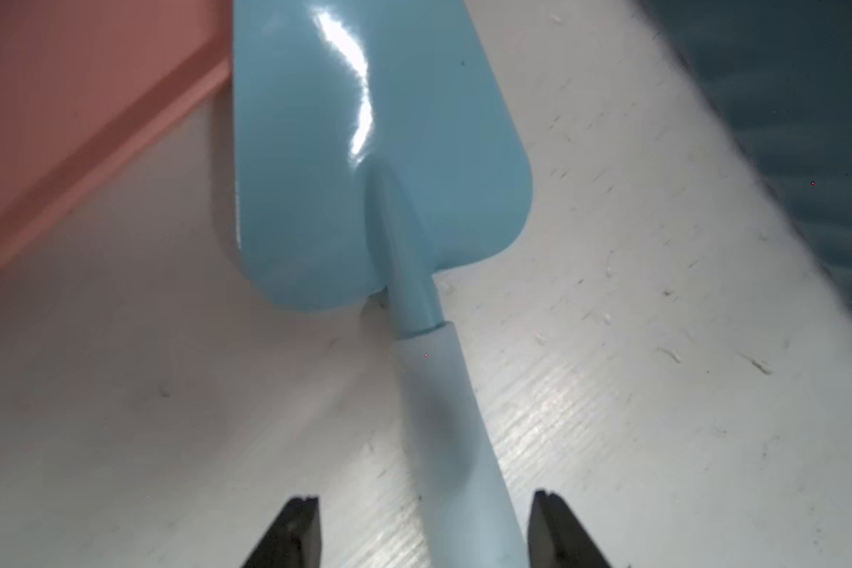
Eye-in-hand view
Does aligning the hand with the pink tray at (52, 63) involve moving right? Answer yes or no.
No
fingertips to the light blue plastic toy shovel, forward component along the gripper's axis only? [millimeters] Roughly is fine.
Around 48 millimetres
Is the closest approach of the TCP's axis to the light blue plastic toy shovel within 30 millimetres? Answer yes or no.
No
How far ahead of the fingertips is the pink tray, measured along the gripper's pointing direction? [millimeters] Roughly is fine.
Around 52 millimetres
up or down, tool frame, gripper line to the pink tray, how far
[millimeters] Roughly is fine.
Up: 72 millimetres
